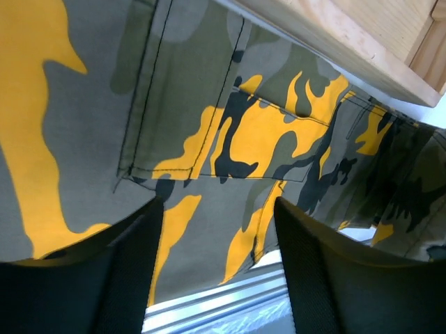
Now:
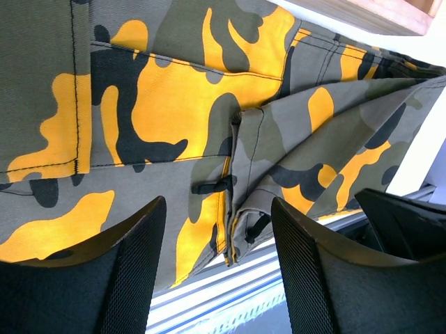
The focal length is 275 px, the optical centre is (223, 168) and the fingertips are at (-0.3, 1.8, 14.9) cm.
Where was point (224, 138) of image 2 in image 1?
[279, 165]
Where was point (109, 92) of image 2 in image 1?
[227, 121]
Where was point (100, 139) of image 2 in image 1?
[210, 154]
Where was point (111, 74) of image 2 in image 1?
[232, 109]
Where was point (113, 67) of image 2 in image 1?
[234, 104]
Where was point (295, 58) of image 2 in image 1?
[340, 110]
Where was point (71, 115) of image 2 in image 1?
[203, 135]
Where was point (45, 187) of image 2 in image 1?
[166, 186]
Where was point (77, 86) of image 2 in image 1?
[214, 115]
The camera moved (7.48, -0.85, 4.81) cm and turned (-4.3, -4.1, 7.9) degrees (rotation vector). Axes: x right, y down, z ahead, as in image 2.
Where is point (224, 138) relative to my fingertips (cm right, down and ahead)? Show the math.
Same point in image 1: (279, 165)
Lens distortion: small
Corrected for the turn = (279, 165) rotated by (4.3, 4.1, -7.9) degrees = (298, 135)
Disparity in x = 298 - 224 = 74 px
Pixels from centre = 298 - 223 = 75 px
Depth = (focal length · move right - pixels from centre · move ahead) / disparity = (275 · 7.48 - 75 · 4.81) / 74 = (2057 - 360.75) / 74 = 1696.25 / 74 = 22.9 cm
Right of the camera = (x - centre x) · depth / focal length = (224 - 223) · 22.9 / 275 = 0.1 cm
Down from the camera = (y - centre y) · depth / focal length = (138 - 168) · 22.9 / 275 = -2.5 cm
Offset = (right, down, depth) - fingertips = (0.1, -2.5, 22.9) - (-0.3, 1.8, 14.9) = (0.4, -4.3, 8.0) cm
Between the fingers? no
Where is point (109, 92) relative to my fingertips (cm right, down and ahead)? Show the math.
Same point in image 1: (227, 121)
Lens distortion: small
Corrected for the turn = (227, 121) rotated by (4.3, 4.1, -7.9) degrees = (239, 98)
Disparity in x = 239 - 109 = 130 px
Pixels from centre = 239 - 223 = 16 px
Depth = (focal length · move right - pixels from centre · move ahead) / disparity = (275 · 7.48 - 16 · 4.81) / 130 = (2057 - 76.96) / 130 = 1980.04 / 130 = 15.2 cm
Right of the camera = (x - centre x) · depth / focal length = (109 - 223) · 15.2 / 275 = -6.3 cm
Down from the camera = (y - centre y) · depth / focal length = (92 - 168) · 15.2 / 275 = -4.2 cm
Offset = (right, down, depth) - fingertips = (-6.3, -4.2, 15.2) - (-0.3, 1.8, 14.9) = (-6.0, -6.0, 0.3) cm
Between the fingers? no
